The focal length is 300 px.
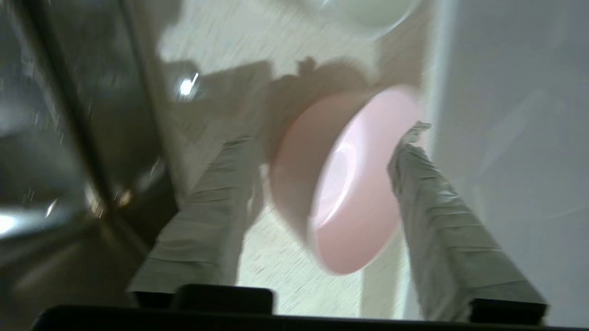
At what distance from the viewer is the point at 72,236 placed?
11.92 inches

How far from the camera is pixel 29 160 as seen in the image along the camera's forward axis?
266mm

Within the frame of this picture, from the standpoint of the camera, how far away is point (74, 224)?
305mm

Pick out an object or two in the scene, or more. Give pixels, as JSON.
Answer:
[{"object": "whitish-mint bowl", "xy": [363, 9]}, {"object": "speckled counter", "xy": [275, 271]}, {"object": "pale pink bowl", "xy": [350, 192]}]

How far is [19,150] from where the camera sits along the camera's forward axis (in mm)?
259

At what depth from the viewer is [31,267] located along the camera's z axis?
279 millimetres

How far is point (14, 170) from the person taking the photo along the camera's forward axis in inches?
10.23

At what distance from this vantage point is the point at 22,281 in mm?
273
